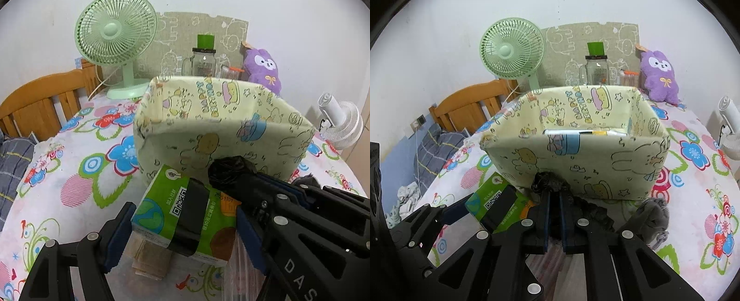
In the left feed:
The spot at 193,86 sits 0.251 meters from the camera.
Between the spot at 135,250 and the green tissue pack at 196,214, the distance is 0.074 meters.
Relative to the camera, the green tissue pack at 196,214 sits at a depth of 0.104 meters.
